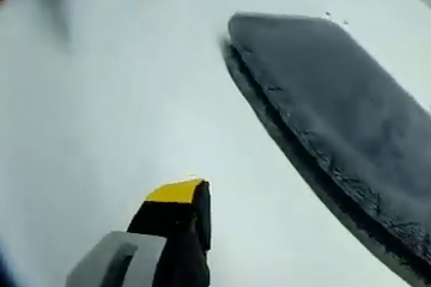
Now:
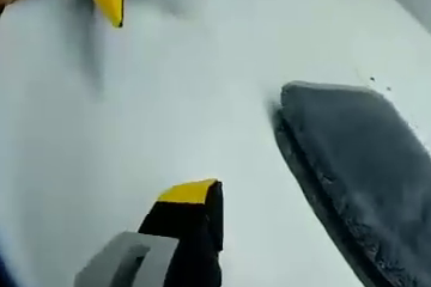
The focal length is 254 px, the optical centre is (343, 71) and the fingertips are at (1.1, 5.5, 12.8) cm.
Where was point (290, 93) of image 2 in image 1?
[236, 22]
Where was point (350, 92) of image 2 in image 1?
[300, 20]
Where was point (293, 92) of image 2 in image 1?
[239, 21]
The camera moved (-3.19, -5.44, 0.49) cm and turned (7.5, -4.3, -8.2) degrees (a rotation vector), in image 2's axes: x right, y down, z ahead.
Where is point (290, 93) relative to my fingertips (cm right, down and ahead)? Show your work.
Same point in image 1: (236, 22)
Lens distortion: too large to triangulate
Depth by eye ≈ 25.4 cm
Right of the camera = (x - centre x) · depth / focal length = (290 - 343) · 25.4 / 254 = -5.3 cm
Down from the camera = (y - centre y) · depth / focal length = (93 - 71) · 25.4 / 254 = 2.2 cm
Offset = (right, down, depth) - fingertips = (-5.3, 2.2, 25.4) - (1.1, 5.5, 12.8) = (-6.4, -3.3, 12.6) cm
Would closing now pinch that exact spot? no
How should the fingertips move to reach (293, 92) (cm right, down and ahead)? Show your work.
Same point in image 1: (239, 21)
Lens distortion: too large to triangulate
Depth by eye ≈ 25.6 cm
Right of the camera = (x - centre x) · depth / focal length = (293 - 343) · 25.6 / 254 = -5.0 cm
Down from the camera = (y - centre y) · depth / focal length = (92 - 71) · 25.6 / 254 = 2.1 cm
Offset = (right, down, depth) - fingertips = (-5.0, 2.1, 25.6) - (1.1, 5.5, 12.8) = (-6.1, -3.4, 12.8) cm
Would closing now pinch that exact spot? no
